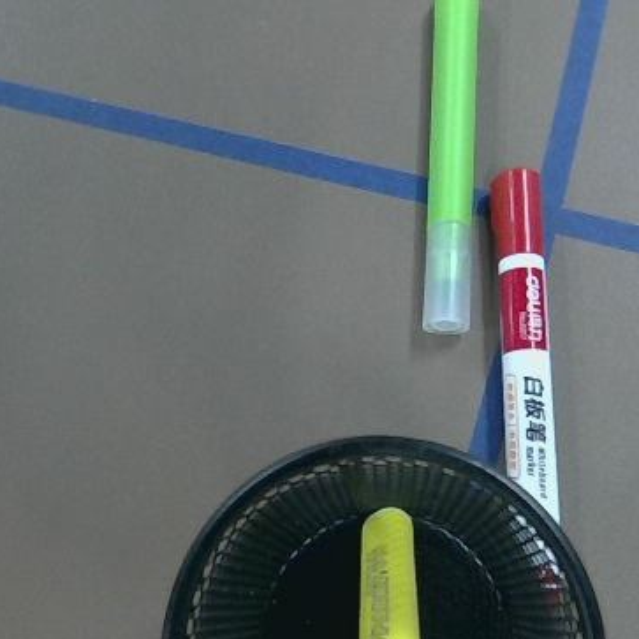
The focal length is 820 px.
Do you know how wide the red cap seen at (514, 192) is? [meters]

Roughly 0.016 m.

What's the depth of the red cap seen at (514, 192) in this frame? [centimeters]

Roughly 27.5 cm.

